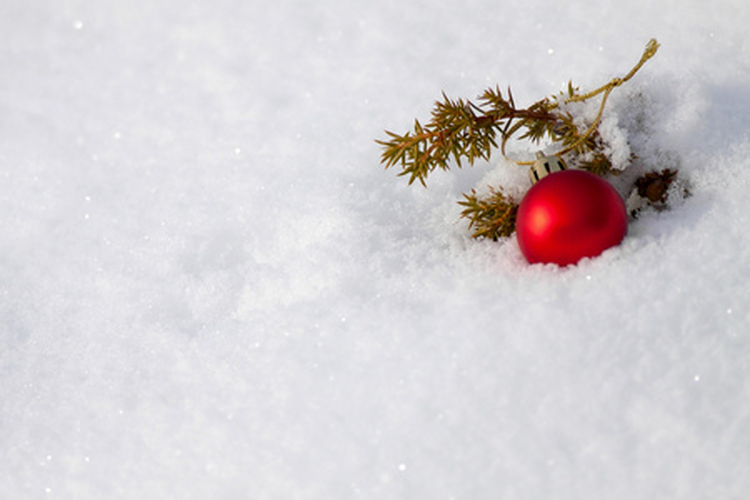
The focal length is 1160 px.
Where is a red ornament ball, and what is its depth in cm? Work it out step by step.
Pixel: (570, 219)
Opposite edges: (517, 232), (624, 204)
Apparent size = √((624 − 517)² + (232 − 204)²) = 111 px
Real size ≈ 6.0 cm
Depth = focal length × real size ÷ apparent size = 1160 × 6.0 ÷ 111 = 62.7 cm
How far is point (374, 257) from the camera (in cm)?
68.4
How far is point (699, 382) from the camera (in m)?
0.58
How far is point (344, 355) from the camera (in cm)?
63.1
